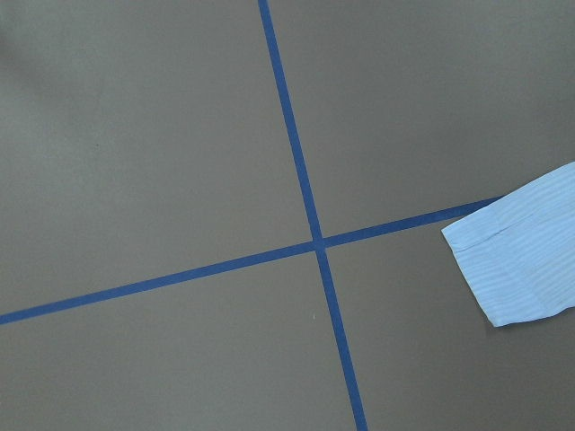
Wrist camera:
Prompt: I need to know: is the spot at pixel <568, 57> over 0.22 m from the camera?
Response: Yes.

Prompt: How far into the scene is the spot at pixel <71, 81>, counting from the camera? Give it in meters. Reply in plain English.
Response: The camera is separated from the spot at pixel <71, 81> by 0.463 m.

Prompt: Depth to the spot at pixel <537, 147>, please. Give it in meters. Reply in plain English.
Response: From the lens, the spot at pixel <537, 147> is about 0.398 m away.

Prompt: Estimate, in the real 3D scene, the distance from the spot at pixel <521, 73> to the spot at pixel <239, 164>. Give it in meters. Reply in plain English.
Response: Taking depth into account, the spot at pixel <521, 73> and the spot at pixel <239, 164> are 0.293 m apart.

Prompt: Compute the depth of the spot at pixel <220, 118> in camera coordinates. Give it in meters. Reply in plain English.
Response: From the lens, the spot at pixel <220, 118> is about 0.439 m away.

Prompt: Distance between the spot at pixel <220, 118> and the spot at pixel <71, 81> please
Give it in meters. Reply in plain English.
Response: Straight-line distance, the spot at pixel <220, 118> to the spot at pixel <71, 81>: 0.178 m.

